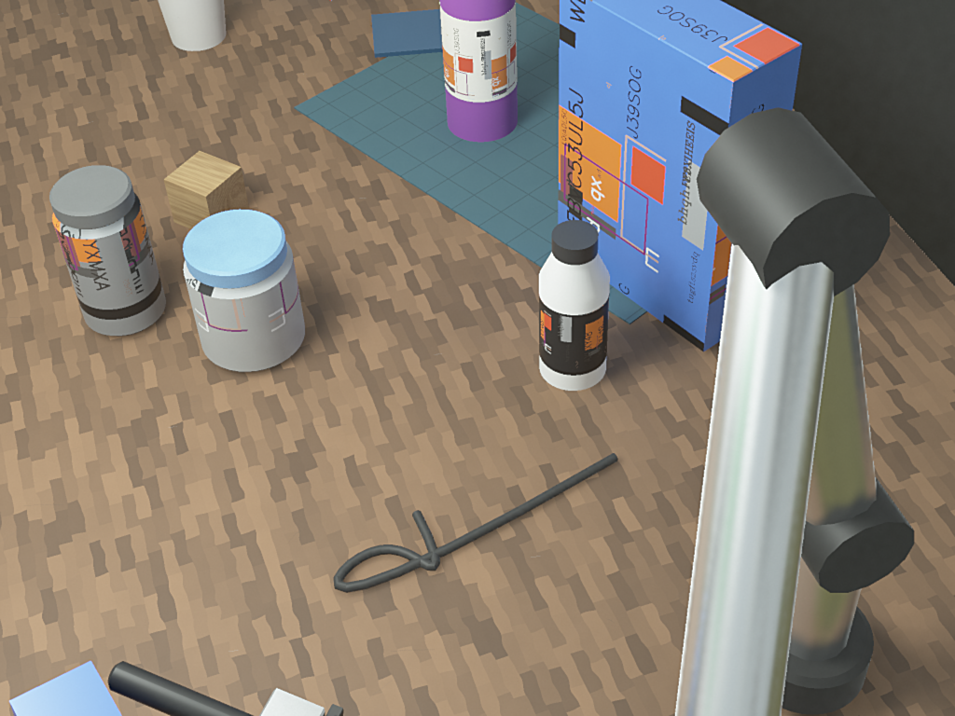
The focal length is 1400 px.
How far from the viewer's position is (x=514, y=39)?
1120 mm

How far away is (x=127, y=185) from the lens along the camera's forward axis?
0.952m

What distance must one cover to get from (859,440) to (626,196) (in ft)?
1.216

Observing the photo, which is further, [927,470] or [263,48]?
[263,48]

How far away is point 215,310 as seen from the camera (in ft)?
3.085

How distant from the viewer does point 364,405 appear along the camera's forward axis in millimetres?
960

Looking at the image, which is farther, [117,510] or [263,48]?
[263,48]

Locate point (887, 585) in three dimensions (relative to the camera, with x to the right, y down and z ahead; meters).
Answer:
(0.246, 0.137, 0.839)

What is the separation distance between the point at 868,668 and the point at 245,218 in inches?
19.56

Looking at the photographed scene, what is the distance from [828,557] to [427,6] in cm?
80.9

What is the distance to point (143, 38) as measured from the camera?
1.302m

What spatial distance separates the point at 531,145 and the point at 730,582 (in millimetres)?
682

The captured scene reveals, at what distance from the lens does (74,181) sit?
0.958m

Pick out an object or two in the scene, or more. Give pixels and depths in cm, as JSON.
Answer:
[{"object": "box", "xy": [657, 140], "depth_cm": 90.7}]

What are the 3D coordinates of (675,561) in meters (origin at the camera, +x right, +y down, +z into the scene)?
(0.122, 0.125, 0.857)

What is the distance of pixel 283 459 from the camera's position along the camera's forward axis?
928 millimetres

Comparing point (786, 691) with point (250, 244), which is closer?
point (786, 691)

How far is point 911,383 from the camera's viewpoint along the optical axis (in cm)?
95.6
